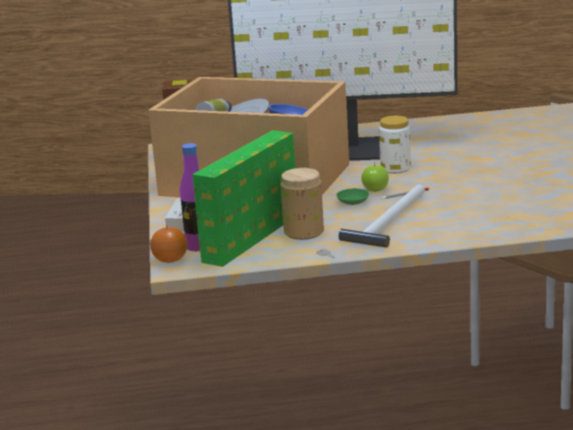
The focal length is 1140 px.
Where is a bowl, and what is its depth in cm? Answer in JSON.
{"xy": [353, 195], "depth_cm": 270.3}
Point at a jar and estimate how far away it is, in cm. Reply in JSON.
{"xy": [302, 203], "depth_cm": 245.3}
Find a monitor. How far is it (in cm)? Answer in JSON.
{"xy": [350, 49], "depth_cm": 292.6}
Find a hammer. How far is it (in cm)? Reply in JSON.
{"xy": [381, 222], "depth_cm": 249.6}
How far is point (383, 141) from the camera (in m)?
2.822
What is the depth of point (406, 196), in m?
2.623
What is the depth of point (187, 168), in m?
2.414
